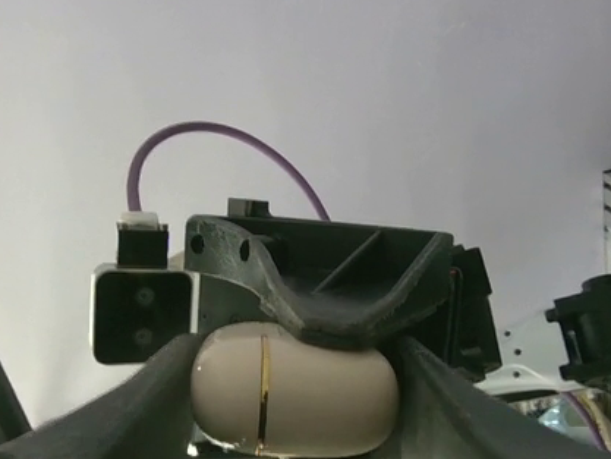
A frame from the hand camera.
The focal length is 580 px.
<question>How far back from the lens is the spot at (463, 443)? (Unit: inches) Just the number.</question>
<answer>3.2</answer>
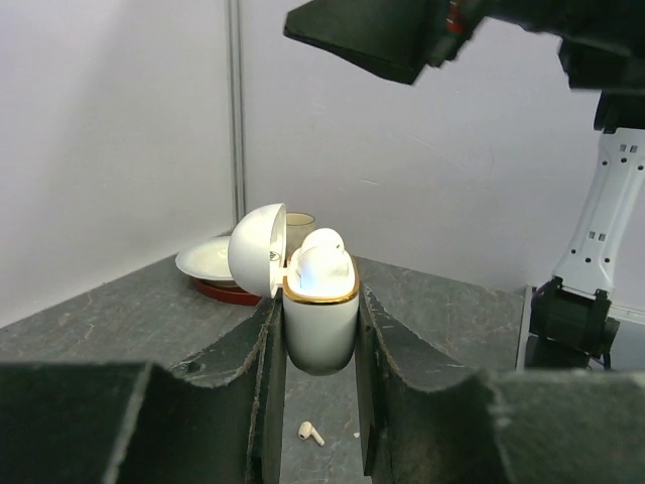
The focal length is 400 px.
<question>How far back from the lens is the spot at (609, 280)? (Unit: inches) Just the number.</question>
<answer>17.6</answer>
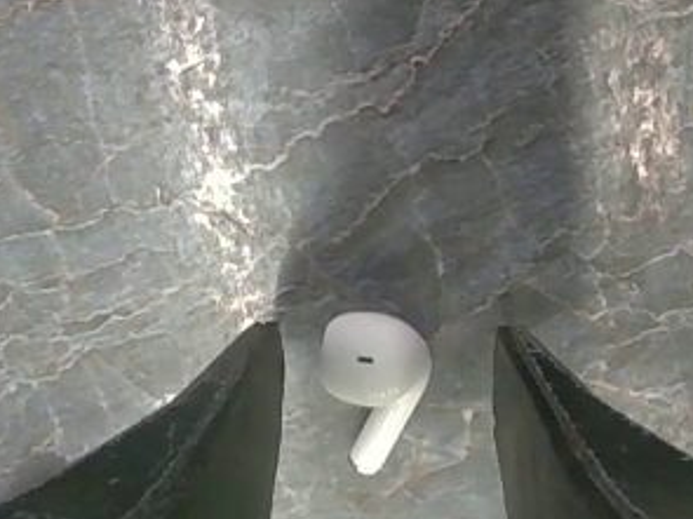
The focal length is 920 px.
<question>How far back from the lens is the spot at (71, 146)? (Unit: inches) Just the number.</question>
<answer>6.0</answer>
